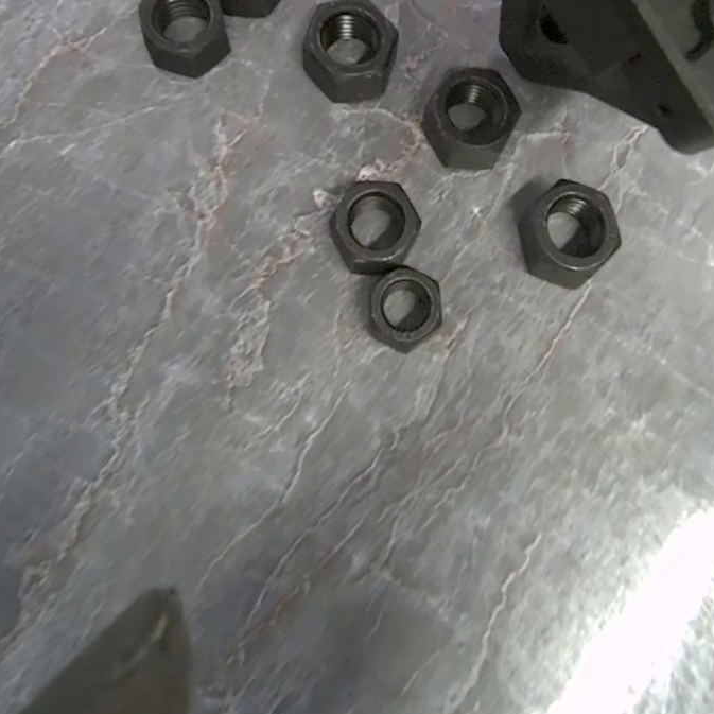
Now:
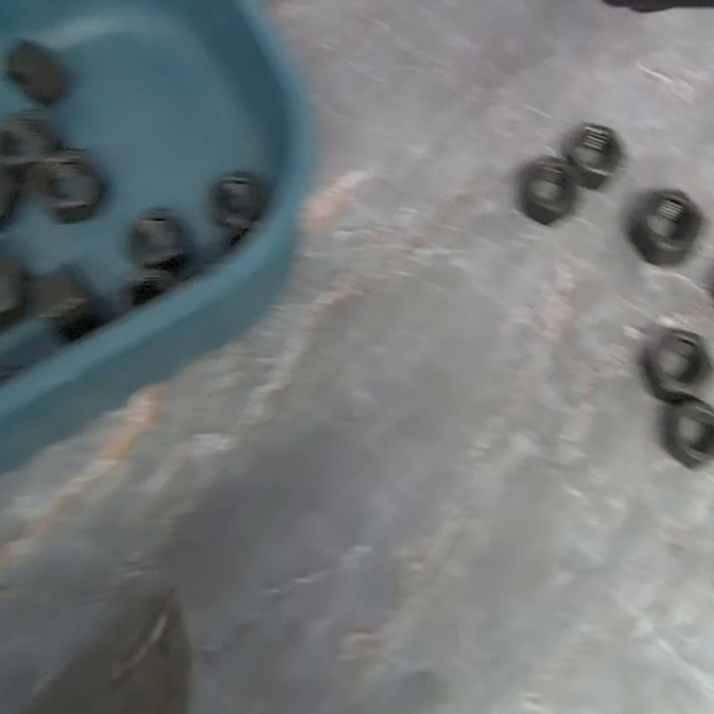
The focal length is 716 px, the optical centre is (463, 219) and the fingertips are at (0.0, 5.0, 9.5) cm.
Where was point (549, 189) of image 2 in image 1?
[186, 26]
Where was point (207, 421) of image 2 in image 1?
out of view
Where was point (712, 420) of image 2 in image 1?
[423, 288]
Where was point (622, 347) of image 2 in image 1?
[306, 218]
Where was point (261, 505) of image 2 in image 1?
out of view
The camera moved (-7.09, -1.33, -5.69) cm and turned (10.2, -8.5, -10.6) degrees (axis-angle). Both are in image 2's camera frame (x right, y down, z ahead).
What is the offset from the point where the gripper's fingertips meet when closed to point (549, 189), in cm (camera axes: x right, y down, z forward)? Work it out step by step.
In image 1: (186, 26)
Lens distortion: small
With the camera's turn undone = (186, 26) rotated by (-10.2, 8.5, 10.6) degrees = (335, 128)
Shift in x = 335 - 549 = -214 px
Pixels from centre = 335 - 463 = -128 px
Depth = (focal length * move right - pixels from centre * move ahead) / shift = (716 * (-7.09) - (-128) * (-5.69)) / (-214) = (-5076.44 - 728.32) / (-214) = -5804.76 / (-214) = 27.1 cm
Right of the camera = (x - centre x) * depth / focal length = (549 - 463) * 27.1 / 716 = 3.3 cm
Down from the camera = (y - centre y) * depth / focal length = (189 - 219) * 27.1 / 716 = -1.1 cm
From the fingertips = (right, down, depth) - fingertips = (3.3, -1.1, 27.1) - (0.0, 5.0, 9.5) = (3.3, -6.1, 17.6) cm
Between the fingers? no
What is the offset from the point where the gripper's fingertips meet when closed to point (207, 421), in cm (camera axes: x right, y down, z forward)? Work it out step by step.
In image 1: out of view, so can't triangulate
Depth ~ 22.4 cm
Right of the camera ~ -8.0 cm
Down from the camera ~ 5.9 cm
From the fingertips = (right, down, depth) - fingertips = (-8.0, 5.9, 22.4) - (0.0, 5.0, 9.5) = (-8.0, 0.9, 12.9) cm
Between the fingers? no
